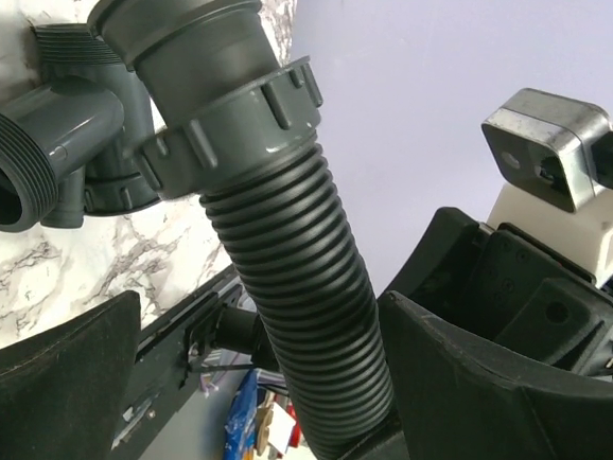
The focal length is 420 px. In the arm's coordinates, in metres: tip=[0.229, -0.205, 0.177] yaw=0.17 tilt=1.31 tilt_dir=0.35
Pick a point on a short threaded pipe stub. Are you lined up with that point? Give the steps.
Short threaded pipe stub: at (13, 178)
Where the gripper would land, going straight down: (258, 296)
Offset right in the picture ≈ 0.017 m (as if seen from straight overhead; perspective puts the point's pixel left of the landing spot)
Offset up in the picture ≈ 0.022 m
Picture right, in the arm's axes = (cos(yaw), sin(yaw)) = (cos(0.17), sin(0.17)) = (0.986, 0.169)
Picture up, in the arm's axes = (-sin(yaw), cos(yaw)) = (-0.169, 0.986)
Move = offset right × picture right + offset up × picture up = 0.017 × (0.986, 0.169) + 0.022 × (-0.169, 0.986) = (0.013, 0.025) m
Target = tip + move = (0.229, -0.205) + (0.013, 0.025) = (0.242, -0.180) m
Length of the move = √(0.013² + 0.025²) = 0.028 m
Lined up (within 0.02 m)? 0.028 ≥ 0.02, so no
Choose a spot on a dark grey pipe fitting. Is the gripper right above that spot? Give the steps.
Dark grey pipe fitting: at (3, 159)
Where the gripper would land, going straight down: (258, 296)
Offset right in the picture ≈ 0.017 m (as if seen from straight overhead; perspective puts the point's pixel left of the landing spot)
Offset up in the picture ≈ 0.030 m
Picture right, in the arm's axes = (cos(yaw), sin(yaw)) = (cos(0.17), sin(0.17)) = (0.986, 0.169)
Picture up, in the arm's axes = (-sin(yaw), cos(yaw)) = (-0.169, 0.986)
Move = offset right × picture right + offset up × picture up = 0.017 × (0.986, 0.169) + 0.030 × (-0.169, 0.986) = (0.012, 0.032) m
Target = tip + move = (0.229, -0.205) + (0.012, 0.032) = (0.241, -0.173) m
Length of the move = √(0.012² + 0.032²) = 0.034 m
Lined up (within 0.02 m)? 0.034 ≥ 0.02, so no
